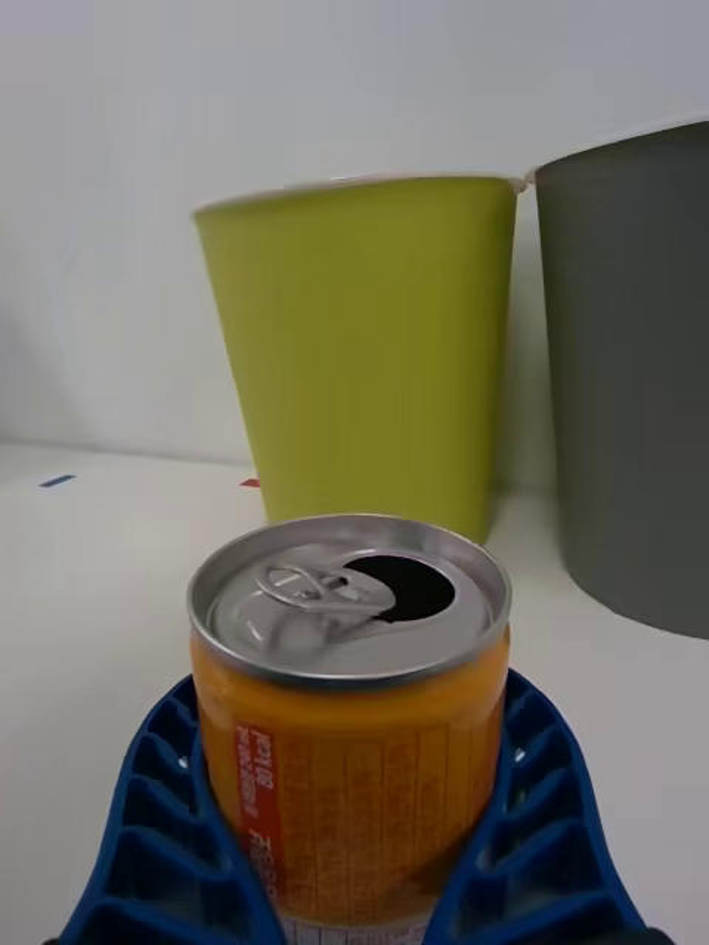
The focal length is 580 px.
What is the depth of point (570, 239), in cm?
26.5
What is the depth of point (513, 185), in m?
0.311
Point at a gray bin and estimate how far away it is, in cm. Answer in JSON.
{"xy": [624, 251], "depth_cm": 24.1}
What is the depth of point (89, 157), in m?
0.557
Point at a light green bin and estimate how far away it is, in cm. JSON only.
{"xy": [358, 346], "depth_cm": 30.7}
